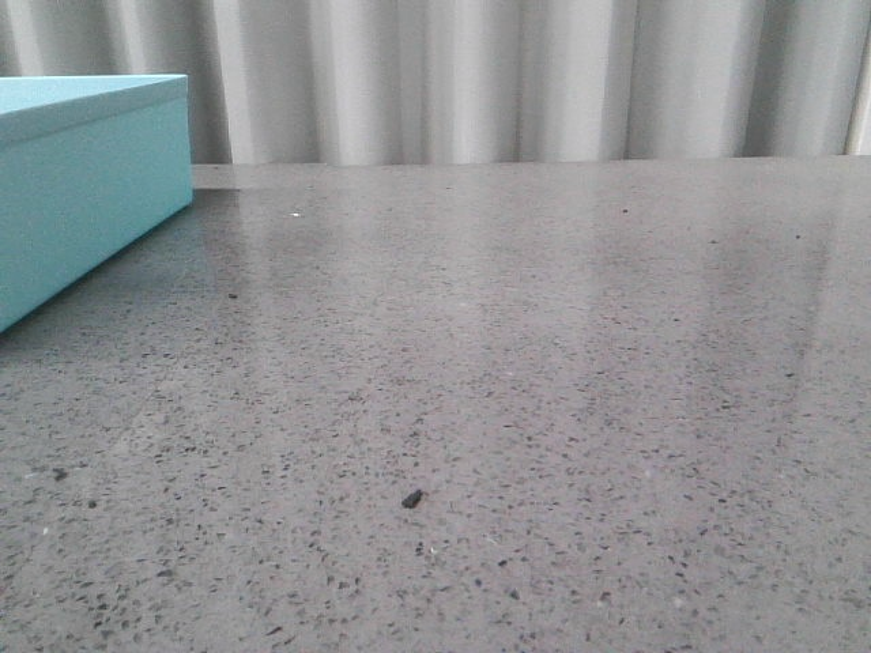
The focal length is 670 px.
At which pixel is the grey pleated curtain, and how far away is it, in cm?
(270, 80), 71.7 cm
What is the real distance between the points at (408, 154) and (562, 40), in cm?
20.7
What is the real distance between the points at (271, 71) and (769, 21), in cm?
55.5
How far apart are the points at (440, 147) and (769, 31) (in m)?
0.390
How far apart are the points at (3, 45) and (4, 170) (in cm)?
58.1
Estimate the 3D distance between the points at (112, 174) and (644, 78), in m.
0.583
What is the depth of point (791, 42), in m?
0.720
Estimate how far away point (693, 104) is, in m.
0.716
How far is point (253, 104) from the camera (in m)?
0.709
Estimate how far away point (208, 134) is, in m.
0.806
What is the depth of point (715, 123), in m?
0.705
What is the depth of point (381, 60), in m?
0.703
